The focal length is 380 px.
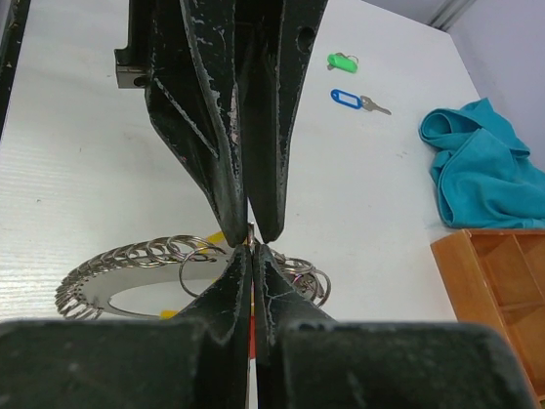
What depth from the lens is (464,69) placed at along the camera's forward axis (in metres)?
0.721

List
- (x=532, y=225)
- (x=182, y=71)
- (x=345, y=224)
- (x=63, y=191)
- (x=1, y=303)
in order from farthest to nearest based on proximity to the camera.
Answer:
(x=532, y=225)
(x=345, y=224)
(x=63, y=191)
(x=1, y=303)
(x=182, y=71)

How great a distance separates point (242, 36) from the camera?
0.148 meters

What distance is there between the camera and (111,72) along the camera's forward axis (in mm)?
373

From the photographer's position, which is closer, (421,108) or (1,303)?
(1,303)

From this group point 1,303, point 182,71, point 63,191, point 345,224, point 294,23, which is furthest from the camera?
point 345,224

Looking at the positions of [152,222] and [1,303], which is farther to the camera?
[152,222]

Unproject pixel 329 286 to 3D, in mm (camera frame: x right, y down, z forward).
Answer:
(53, 76, 355)

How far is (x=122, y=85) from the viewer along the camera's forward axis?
0.173m

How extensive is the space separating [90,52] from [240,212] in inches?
12.70

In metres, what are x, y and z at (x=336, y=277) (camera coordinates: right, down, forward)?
(0.063, 0.072, 0.379)

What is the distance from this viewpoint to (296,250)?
373 mm

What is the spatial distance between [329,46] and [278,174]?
0.473 metres

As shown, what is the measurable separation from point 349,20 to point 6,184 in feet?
1.793

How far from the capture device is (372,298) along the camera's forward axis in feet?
1.268

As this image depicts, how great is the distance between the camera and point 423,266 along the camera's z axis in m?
0.438

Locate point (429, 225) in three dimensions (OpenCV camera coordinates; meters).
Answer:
(0.193, 0.026, 0.475)

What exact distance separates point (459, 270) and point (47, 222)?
406mm

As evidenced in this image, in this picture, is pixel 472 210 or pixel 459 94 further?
pixel 459 94

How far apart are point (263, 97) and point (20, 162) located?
24.8 cm

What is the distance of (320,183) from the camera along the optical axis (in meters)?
0.429

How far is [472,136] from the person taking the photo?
19.73 inches

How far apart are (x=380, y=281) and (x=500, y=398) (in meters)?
0.388
